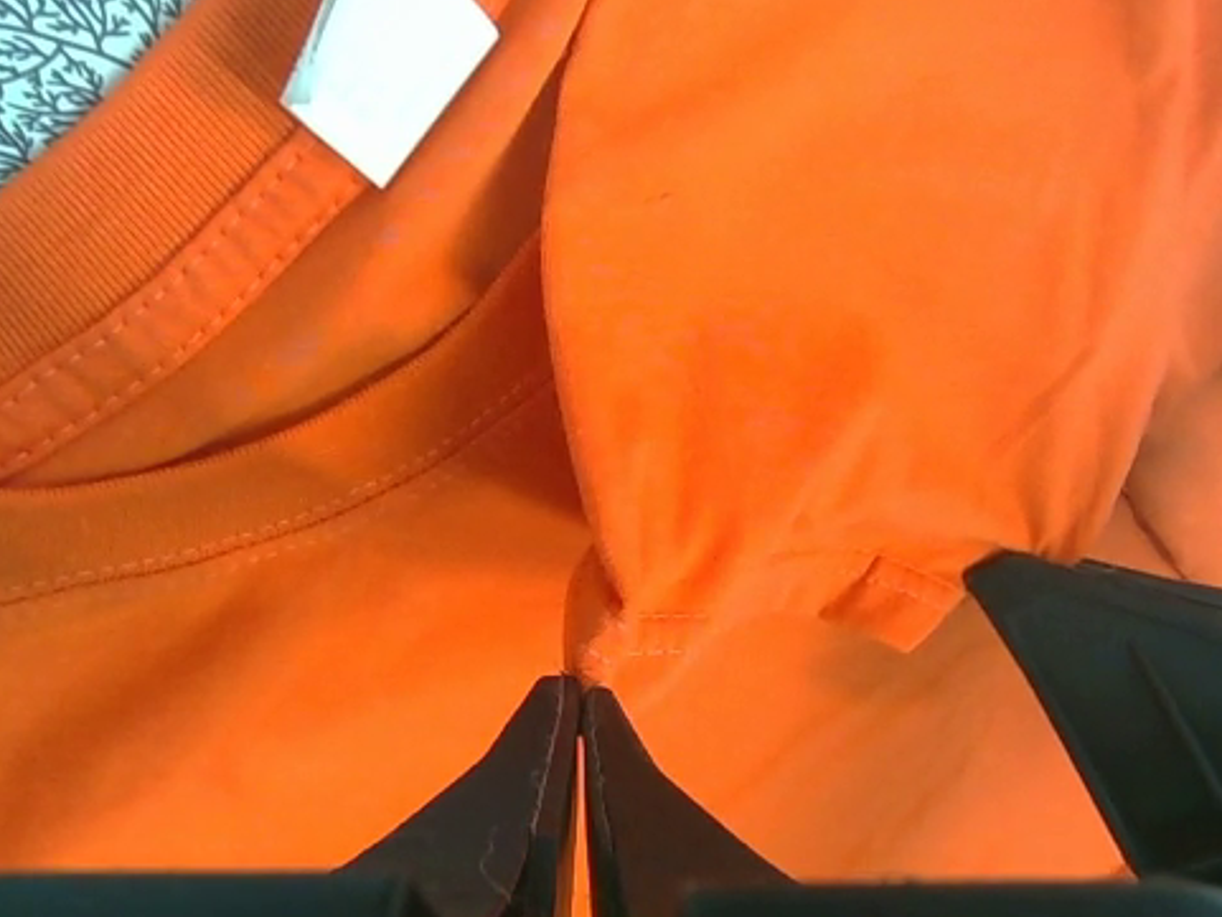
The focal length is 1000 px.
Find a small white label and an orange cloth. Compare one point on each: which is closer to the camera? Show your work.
Small white label: at (402, 36), depth ≈ 12.0 cm
Orange cloth: at (791, 288), depth ≈ 17.4 cm
Depths: 12.0 < 17.4
Closer to the camera: small white label
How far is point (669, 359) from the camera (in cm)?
16.4
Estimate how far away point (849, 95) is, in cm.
16.2
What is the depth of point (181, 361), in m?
0.137
